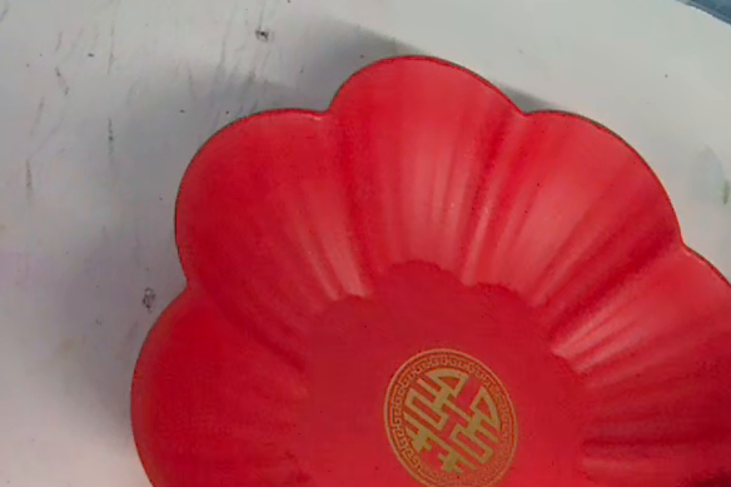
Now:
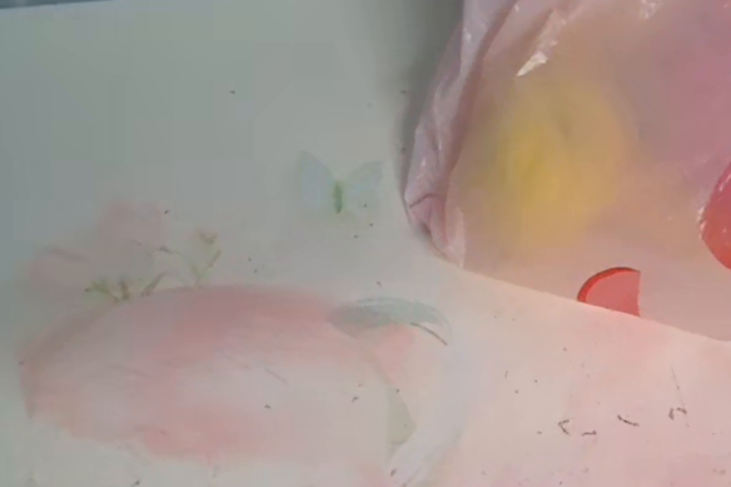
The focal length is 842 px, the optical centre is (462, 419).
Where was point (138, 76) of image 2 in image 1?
[598, 29]
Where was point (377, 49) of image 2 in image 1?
out of view
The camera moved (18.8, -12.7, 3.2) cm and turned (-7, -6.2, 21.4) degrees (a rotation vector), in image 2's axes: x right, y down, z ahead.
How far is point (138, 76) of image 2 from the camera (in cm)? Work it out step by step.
Match in image 1: (598, 29)
Lens distortion: small, but non-square pixels can throw off triangulation
Depth ≈ 40.1 cm
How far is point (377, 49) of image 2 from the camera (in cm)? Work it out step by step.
Match in image 1: out of view, so can't triangulate
Depth ≈ 42.9 cm
